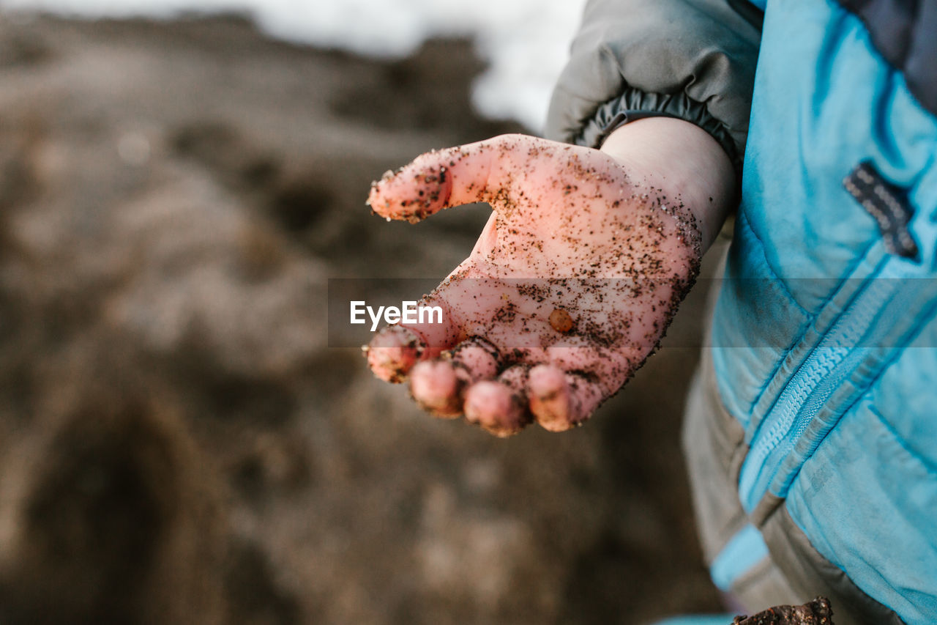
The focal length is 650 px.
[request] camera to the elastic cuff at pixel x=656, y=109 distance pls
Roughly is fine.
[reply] I'd say 24 cm.
